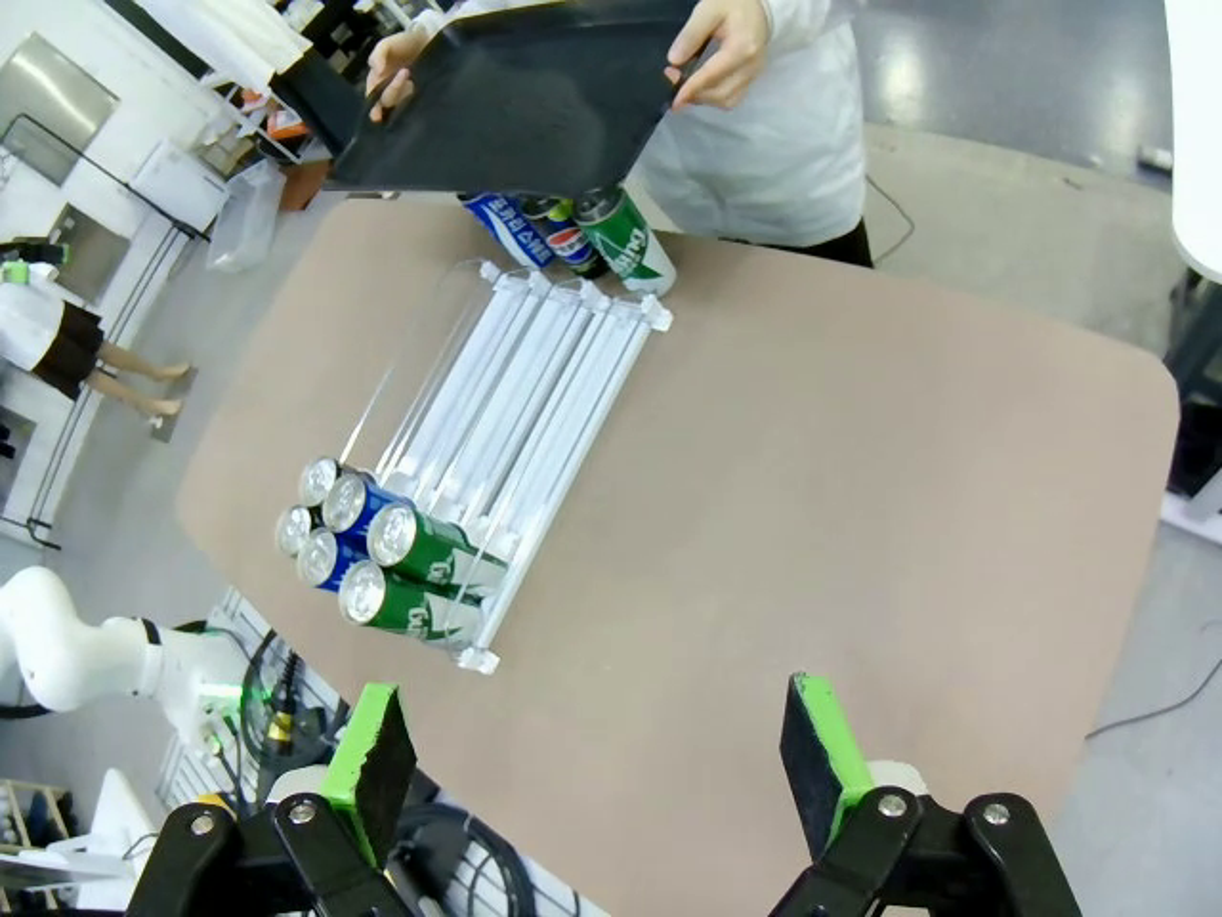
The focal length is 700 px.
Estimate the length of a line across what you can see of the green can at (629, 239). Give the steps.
Real size ≈ 4.7 cm
Endpoints: (605, 257), (647, 227)
Size in pixels = √((647 − 605)² + (257 − 227)²) = 52 px
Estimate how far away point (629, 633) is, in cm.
57.2
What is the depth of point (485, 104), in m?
0.581
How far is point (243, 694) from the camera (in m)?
0.923
